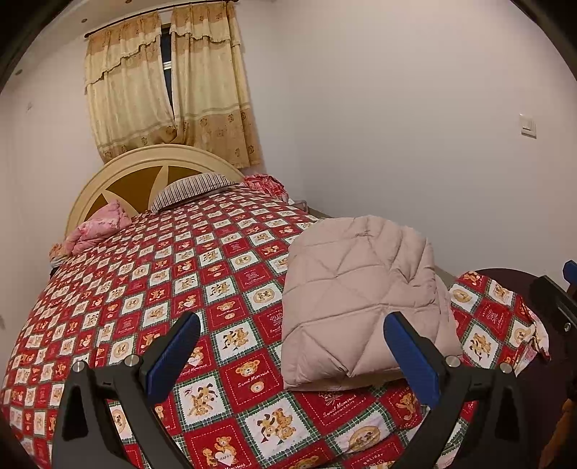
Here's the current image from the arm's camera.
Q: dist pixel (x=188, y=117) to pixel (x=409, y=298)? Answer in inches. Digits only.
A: 77.6
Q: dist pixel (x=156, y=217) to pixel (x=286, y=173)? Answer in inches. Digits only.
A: 52.6
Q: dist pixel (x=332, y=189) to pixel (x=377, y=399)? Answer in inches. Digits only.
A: 72.7
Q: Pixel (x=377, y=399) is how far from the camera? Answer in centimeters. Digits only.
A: 23.8
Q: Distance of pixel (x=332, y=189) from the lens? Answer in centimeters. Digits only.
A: 191.2
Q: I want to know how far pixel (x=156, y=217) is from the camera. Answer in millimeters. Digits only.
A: 1336
